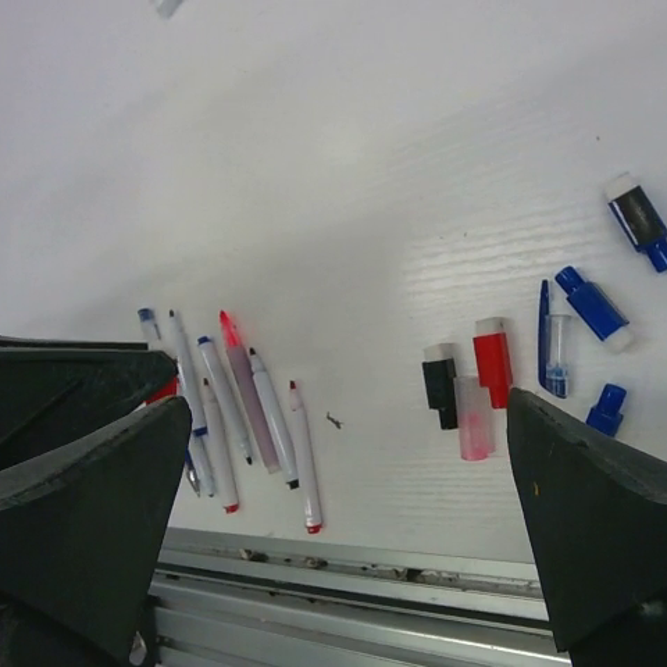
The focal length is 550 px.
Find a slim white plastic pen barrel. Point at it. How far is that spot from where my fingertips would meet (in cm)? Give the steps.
Where the fingertips would meet: at (345, 408), depth ≈ 14.9 cm
Slim white plastic pen barrel: at (299, 416), depth ≈ 32.0 cm
Ahead = object depth - fingertip depth = 32.0 - 14.9 = 17.1 cm
Right of the fingertips ≈ -3.3 cm
Down from the fingertips ≈ 2.6 cm
Distance = √(ahead² + right² + down²) = √(17.1² + (-3.3)² + 2.6²) = 17.6 cm
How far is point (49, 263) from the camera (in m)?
0.468
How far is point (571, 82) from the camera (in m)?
0.229
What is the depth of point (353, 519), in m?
0.305
